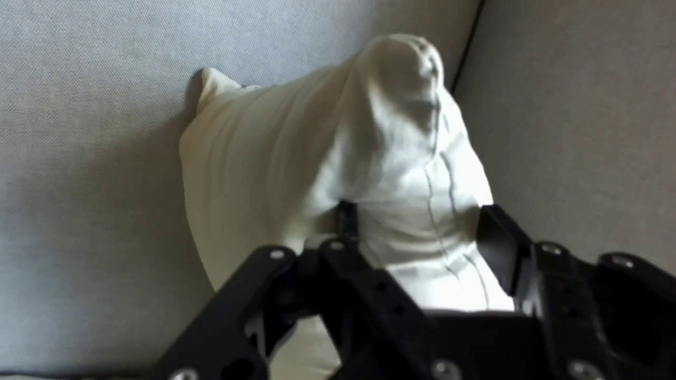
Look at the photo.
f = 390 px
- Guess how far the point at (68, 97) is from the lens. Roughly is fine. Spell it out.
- ten inches
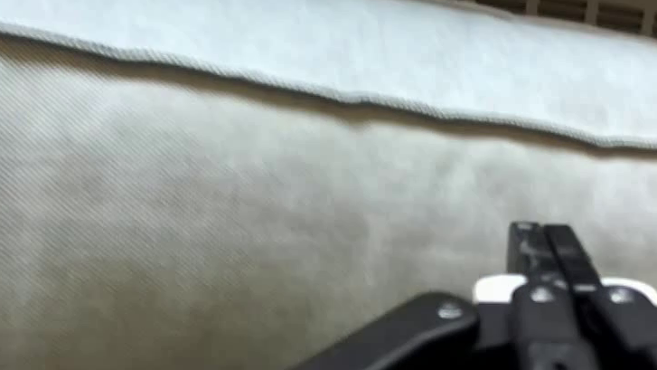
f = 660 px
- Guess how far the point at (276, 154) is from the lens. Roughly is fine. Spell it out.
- ten inches
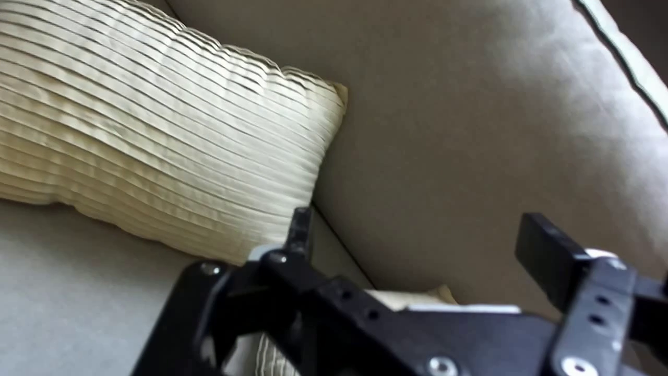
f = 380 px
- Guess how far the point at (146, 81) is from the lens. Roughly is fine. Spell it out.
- sixteen inches
